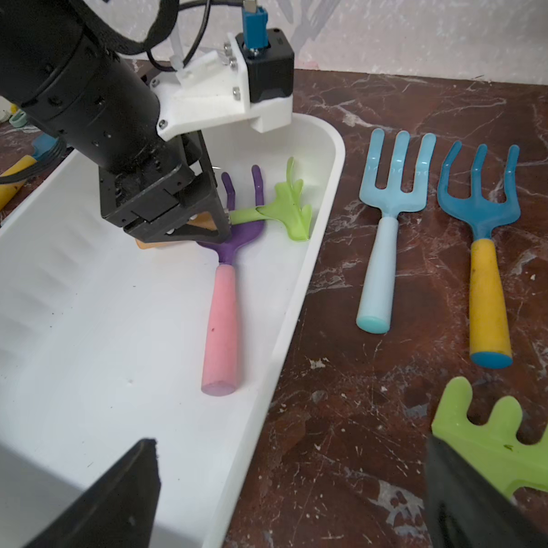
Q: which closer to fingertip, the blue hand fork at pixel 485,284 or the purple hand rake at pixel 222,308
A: the purple hand rake
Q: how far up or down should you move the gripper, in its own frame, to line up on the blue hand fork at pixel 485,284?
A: 0.025 meters down
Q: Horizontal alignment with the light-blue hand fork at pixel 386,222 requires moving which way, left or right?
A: right
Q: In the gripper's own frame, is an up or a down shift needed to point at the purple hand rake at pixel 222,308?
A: down
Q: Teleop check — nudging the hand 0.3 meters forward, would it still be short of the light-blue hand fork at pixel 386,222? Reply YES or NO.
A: NO
